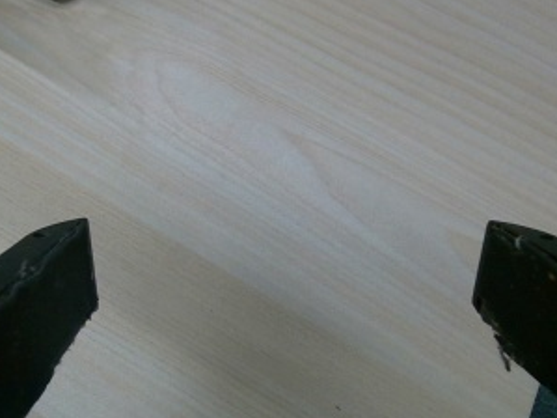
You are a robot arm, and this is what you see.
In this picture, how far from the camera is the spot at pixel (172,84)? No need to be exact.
About 0.19 m.
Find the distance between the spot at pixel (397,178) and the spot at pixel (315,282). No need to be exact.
About 0.06 m.
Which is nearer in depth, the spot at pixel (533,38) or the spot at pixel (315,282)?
The spot at pixel (315,282).
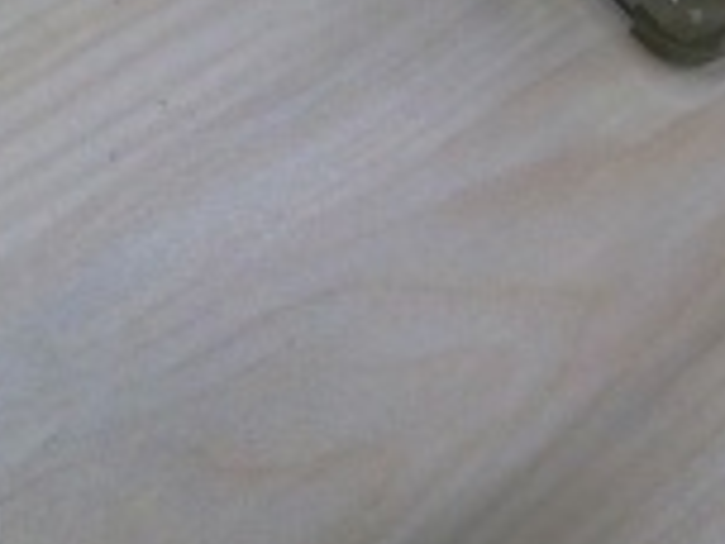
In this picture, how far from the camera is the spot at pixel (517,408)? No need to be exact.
About 0.15 m.
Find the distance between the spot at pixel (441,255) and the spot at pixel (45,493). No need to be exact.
About 0.07 m.
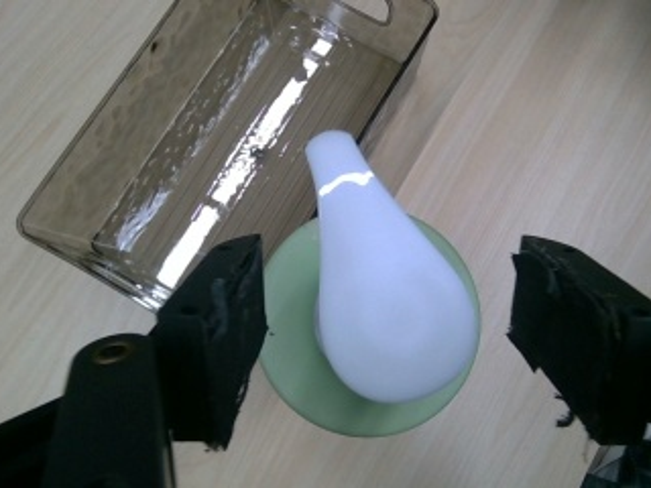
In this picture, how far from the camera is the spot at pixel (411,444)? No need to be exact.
About 0.31 m.
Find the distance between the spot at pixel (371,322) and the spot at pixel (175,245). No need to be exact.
About 0.26 m.
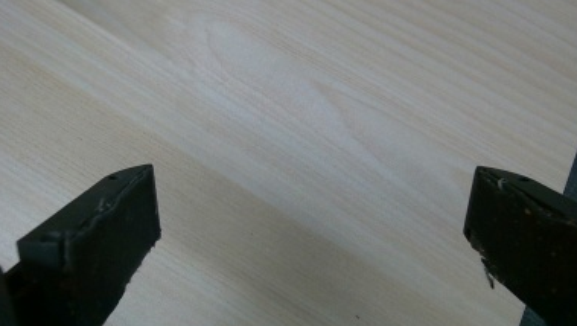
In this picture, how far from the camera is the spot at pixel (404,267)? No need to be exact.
About 0.16 m.
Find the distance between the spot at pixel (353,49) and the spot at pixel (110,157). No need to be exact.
About 0.14 m.
